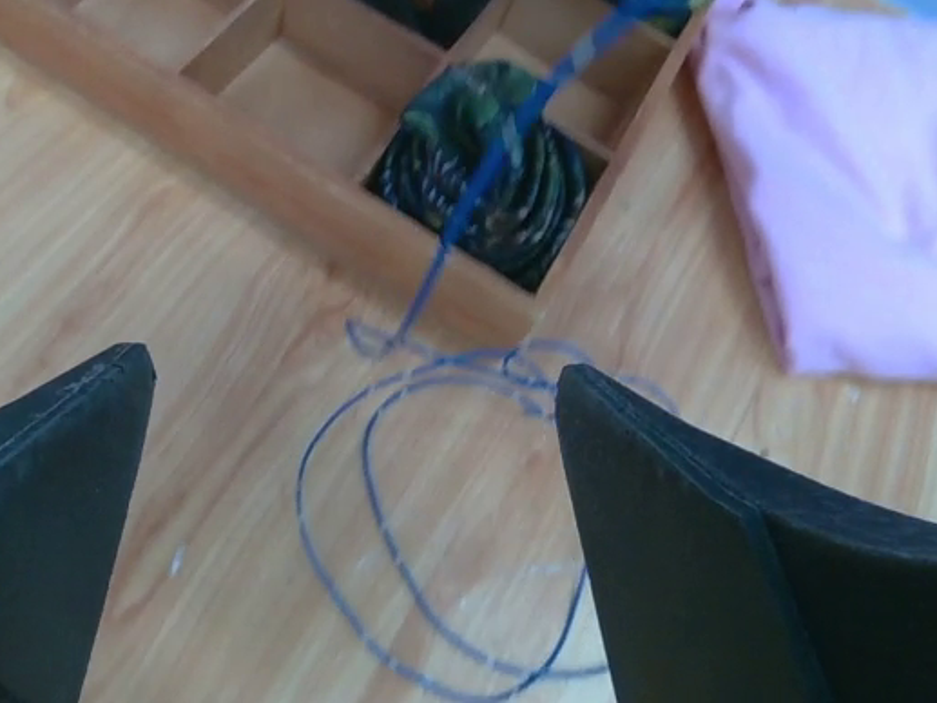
Question: Suppose the image is cut down the middle and the two halves trade places. Would the pink cloth at (910, 178) then sit in the right-hand half?
Answer: no

Question: A puck slides from the pink cloth at (910, 178) horizontally toward the left border of the image. Will it go over the image's central vertical line?
Answer: yes

